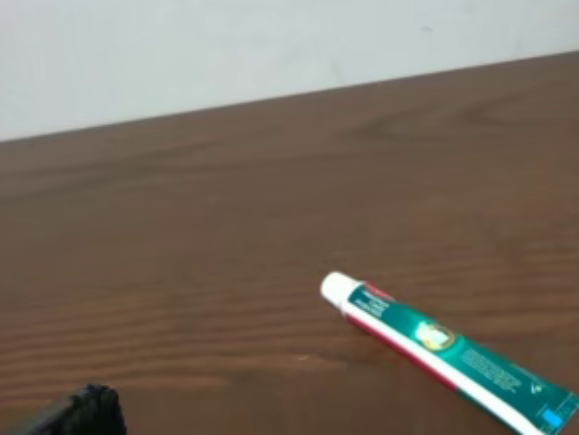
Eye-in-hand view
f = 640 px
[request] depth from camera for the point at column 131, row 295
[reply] 42.6 cm.
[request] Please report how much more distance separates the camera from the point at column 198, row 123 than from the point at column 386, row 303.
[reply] 29.9 cm.
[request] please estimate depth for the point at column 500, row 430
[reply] 27.1 cm.
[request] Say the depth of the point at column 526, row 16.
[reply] 55.1 cm.
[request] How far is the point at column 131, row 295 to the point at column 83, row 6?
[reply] 30.7 cm.
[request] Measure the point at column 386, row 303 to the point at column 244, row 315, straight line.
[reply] 9.4 cm.
